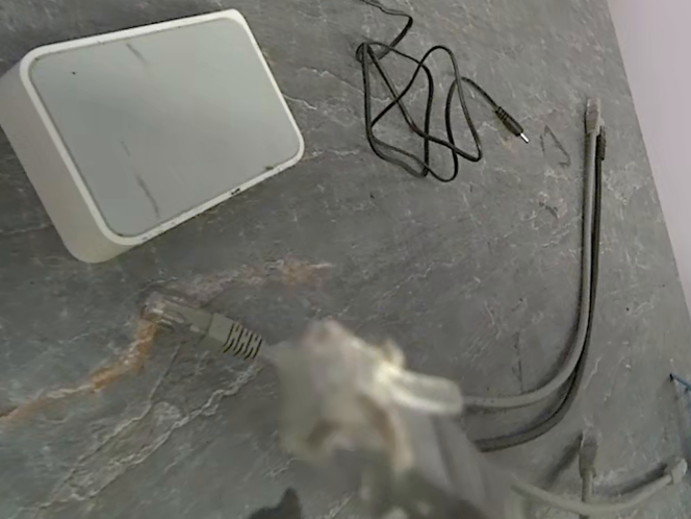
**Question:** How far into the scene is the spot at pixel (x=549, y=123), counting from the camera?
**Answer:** 0.573 meters.

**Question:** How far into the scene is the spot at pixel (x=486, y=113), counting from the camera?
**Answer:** 0.501 meters.

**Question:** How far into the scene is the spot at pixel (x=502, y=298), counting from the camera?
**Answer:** 0.454 meters.

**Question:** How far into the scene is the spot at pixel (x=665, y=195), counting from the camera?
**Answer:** 0.792 meters.

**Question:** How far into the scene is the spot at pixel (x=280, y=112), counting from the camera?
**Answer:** 0.326 meters.

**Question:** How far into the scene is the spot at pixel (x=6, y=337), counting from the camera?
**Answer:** 0.254 meters.

